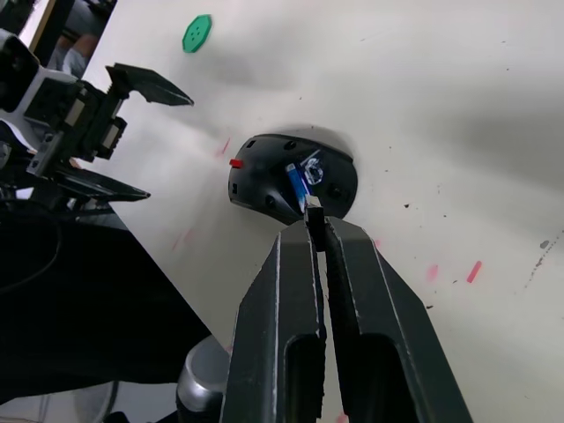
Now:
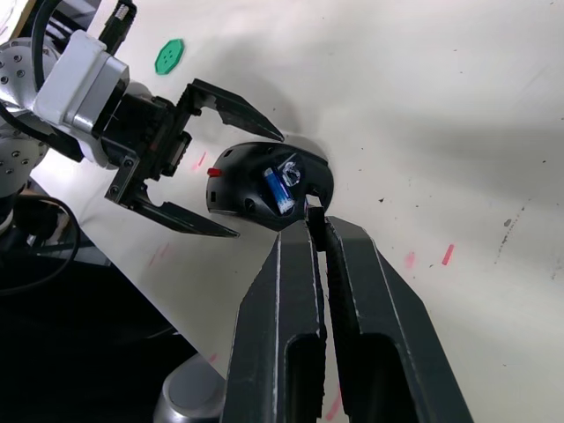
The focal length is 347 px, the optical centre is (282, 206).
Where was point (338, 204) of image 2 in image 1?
[361, 206]
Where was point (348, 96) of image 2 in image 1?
[379, 89]
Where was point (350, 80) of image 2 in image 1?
[382, 71]
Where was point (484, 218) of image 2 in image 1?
[517, 236]
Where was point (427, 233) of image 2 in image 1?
[454, 247]
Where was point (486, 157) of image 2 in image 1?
[527, 168]
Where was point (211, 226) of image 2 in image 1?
moved
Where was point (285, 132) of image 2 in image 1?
[312, 123]
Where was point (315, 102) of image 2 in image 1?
[343, 93]
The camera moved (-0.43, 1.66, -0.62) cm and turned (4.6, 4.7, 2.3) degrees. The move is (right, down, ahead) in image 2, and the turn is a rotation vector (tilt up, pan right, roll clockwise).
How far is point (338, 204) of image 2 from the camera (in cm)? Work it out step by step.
In image 1: (361, 206)
Lens distortion: small
With the camera's turn undone = (361, 206) rotated by (-4.6, -4.7, -2.3) degrees = (332, 231)
Shift in y = 231 - 204 = 27 px
Pixels from centre = 231 - 206 = 25 px
Depth = (focal length * move down - pixels from centre * move ahead) / shift = (347 * 1.66 - 25 * (-0.62)) / 27 = (576.02 - (-15.5)) / 27 = 591.52 / 27 = 21.9 cm
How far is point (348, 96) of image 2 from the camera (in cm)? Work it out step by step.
In image 1: (379, 89)
Lens distortion: small
With the camera's turn undone = (379, 89) rotated by (-4.6, -4.7, -2.3) degrees = (343, 118)
Shift in y = 118 - 96 = 22 px
Pixels from centre = 118 - 206 = -88 px
Depth = (focal length * move down - pixels from centre * move ahead) / shift = (347 * 1.66 - (-88) * (-0.62)) / 22 = (576.02 - 54.56) / 22 = 521.46 / 22 = 23.7 cm
